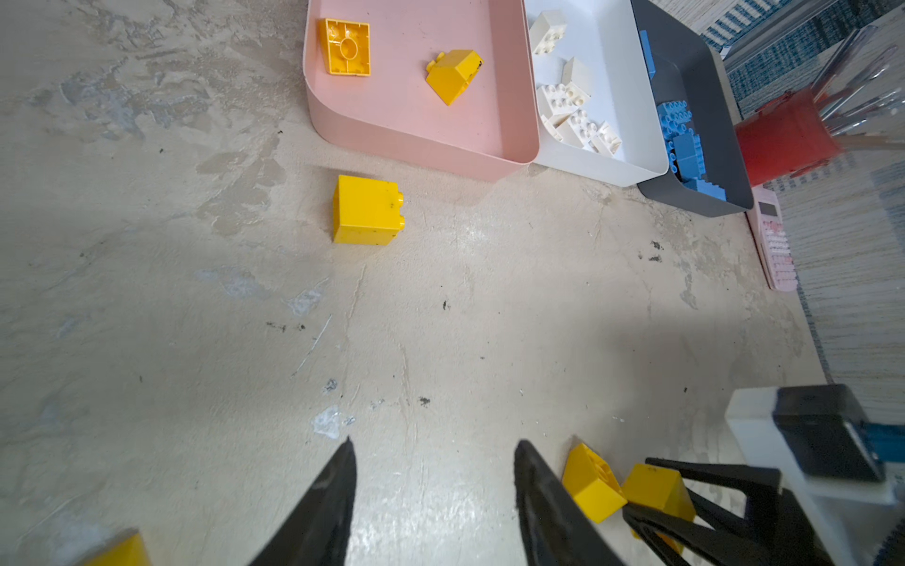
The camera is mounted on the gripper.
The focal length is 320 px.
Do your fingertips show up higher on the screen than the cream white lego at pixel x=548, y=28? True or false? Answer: False
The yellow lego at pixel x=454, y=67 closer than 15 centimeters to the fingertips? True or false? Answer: False
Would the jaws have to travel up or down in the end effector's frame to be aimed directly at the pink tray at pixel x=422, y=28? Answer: Up
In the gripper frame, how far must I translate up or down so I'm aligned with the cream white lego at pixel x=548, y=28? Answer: Up 15.3 centimeters
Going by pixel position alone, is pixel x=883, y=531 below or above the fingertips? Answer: Below
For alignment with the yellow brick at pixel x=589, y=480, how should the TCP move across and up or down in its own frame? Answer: Right 11.4 centimeters, down 14.1 centimeters
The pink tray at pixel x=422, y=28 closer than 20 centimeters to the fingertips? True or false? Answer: False
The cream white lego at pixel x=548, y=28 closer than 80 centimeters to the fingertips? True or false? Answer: True
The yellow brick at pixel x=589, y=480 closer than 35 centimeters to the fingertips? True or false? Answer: True
